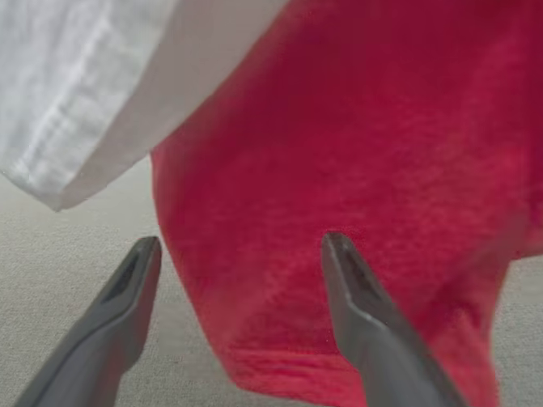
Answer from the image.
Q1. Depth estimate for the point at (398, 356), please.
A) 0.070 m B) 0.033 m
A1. A

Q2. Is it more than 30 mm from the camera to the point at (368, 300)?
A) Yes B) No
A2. A

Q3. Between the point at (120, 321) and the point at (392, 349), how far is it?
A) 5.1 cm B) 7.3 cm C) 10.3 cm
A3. A

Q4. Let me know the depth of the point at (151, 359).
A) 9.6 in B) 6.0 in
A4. A

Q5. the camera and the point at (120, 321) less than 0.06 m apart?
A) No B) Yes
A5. A

